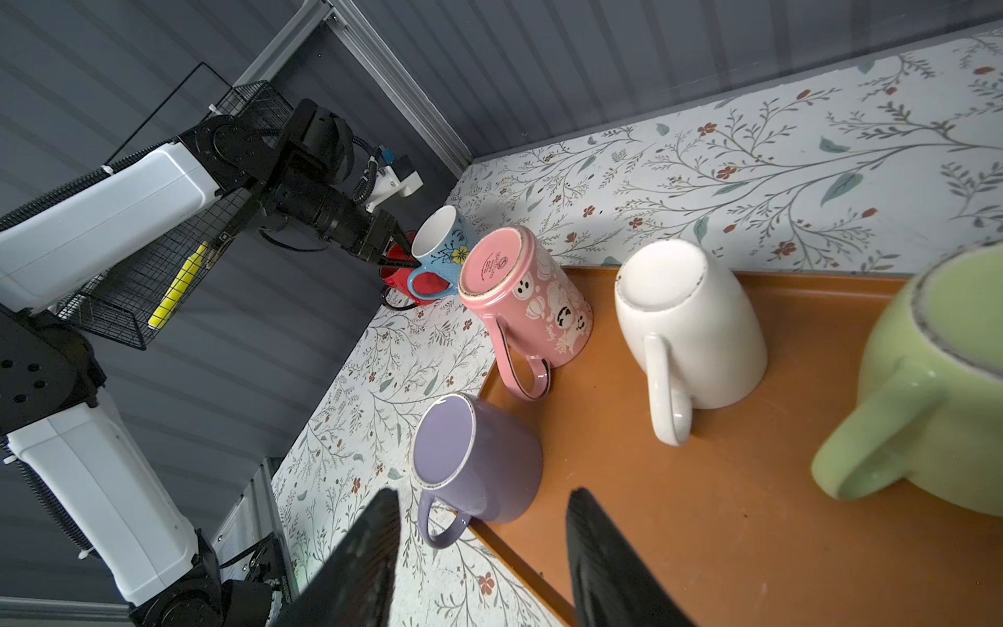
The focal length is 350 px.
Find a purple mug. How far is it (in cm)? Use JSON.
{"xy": [475, 453], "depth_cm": 26.1}
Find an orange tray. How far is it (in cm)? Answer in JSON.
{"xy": [757, 552], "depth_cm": 19.9}
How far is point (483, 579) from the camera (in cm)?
29.7
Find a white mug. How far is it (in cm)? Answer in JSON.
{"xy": [684, 308], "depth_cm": 19.5}
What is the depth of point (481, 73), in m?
0.60
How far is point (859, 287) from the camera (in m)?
0.23
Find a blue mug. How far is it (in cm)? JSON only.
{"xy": [444, 242], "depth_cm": 43.4}
